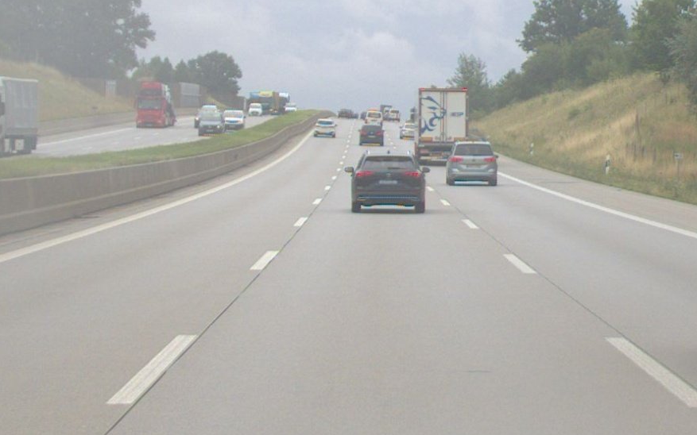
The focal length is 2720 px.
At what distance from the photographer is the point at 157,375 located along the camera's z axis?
18384 millimetres

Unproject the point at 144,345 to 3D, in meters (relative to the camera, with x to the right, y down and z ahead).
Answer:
(-1.58, 0.98, 21.14)

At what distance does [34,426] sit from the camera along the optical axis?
49.3 feet

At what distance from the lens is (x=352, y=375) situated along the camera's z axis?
18.5 meters

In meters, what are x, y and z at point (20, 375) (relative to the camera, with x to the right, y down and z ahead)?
(-2.20, 1.05, 18.36)

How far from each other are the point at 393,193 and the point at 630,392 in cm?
4352

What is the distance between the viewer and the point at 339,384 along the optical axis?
1799 centimetres

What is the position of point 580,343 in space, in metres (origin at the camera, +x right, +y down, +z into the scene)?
(1.86, 1.01, 21.84)

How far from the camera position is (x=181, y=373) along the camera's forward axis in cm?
1846

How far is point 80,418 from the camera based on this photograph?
15.5 m

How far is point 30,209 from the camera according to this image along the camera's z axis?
48.4 meters

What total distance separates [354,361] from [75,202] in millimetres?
35660

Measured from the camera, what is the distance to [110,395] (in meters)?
16.9

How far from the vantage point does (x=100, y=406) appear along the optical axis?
16189mm
